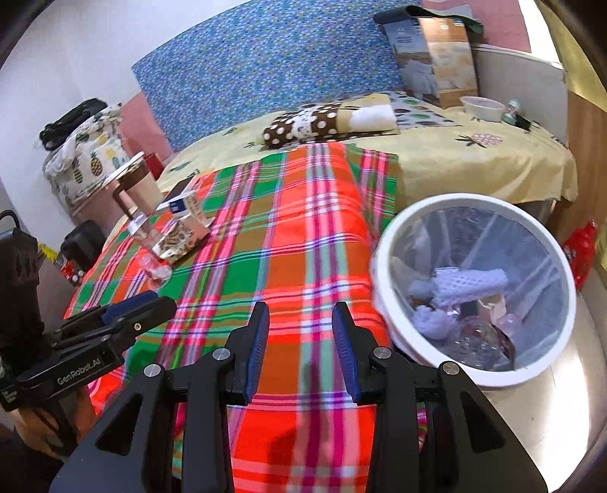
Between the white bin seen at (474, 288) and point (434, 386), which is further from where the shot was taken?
The white bin seen at (474, 288)
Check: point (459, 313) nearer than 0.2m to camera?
No
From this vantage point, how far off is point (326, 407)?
0.135m
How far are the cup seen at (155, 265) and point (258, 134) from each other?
0.976m
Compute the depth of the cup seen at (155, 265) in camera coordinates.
0.283m
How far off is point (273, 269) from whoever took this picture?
0.250m
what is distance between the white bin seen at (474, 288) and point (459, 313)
0.041m
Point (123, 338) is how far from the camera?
0.109m
